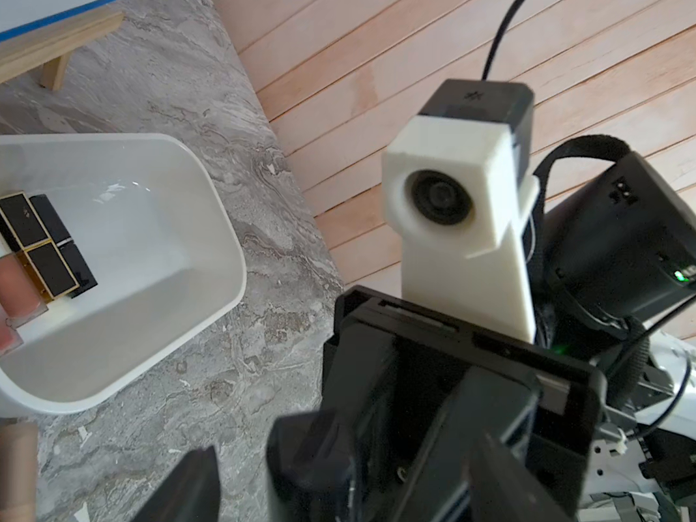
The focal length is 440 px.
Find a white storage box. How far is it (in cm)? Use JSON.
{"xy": [131, 193], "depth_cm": 41.2}
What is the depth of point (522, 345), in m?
0.147
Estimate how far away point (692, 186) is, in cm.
65.8
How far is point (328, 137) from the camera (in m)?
0.773
